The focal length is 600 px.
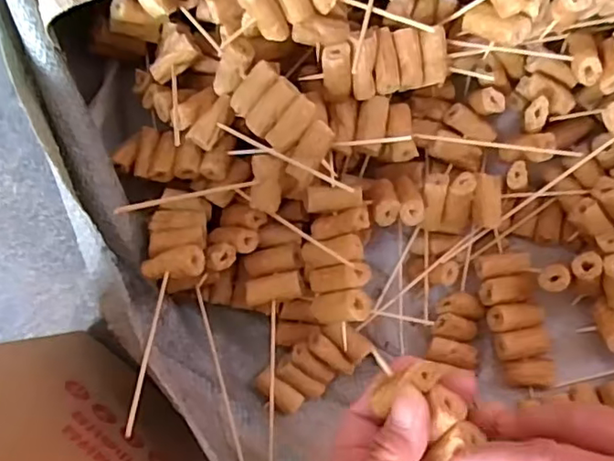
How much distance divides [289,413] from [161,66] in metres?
0.27

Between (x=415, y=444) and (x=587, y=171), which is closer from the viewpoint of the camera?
(x=415, y=444)

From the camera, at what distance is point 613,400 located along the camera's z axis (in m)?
0.41

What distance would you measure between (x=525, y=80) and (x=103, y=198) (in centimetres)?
31.3

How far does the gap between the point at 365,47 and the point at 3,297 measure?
0.38 metres

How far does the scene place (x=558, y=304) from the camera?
0.44 metres

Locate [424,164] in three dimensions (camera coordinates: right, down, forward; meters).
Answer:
(0.088, -0.050, 0.447)

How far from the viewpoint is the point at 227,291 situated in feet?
1.49

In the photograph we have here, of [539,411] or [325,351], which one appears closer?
[539,411]

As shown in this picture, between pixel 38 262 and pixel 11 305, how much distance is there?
4.6 cm

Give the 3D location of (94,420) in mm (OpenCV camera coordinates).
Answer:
(-133, 119, 375)

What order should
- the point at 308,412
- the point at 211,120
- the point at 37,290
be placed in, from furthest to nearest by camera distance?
the point at 37,290, the point at 308,412, the point at 211,120

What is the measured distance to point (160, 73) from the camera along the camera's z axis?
0.43 metres

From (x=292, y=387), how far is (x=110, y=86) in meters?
0.27

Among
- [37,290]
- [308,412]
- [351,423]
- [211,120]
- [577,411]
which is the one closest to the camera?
[577,411]

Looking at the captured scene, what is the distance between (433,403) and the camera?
11.09 inches

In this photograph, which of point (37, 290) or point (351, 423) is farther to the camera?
point (37, 290)

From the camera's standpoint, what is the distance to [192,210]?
1.419ft

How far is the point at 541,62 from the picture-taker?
1.395 ft

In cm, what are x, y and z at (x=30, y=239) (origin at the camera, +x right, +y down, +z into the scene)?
(-24.0, 0.8, 51.9)

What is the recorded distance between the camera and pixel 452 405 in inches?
11.31

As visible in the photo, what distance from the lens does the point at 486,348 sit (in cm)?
44.7

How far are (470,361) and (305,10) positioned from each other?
27.3cm
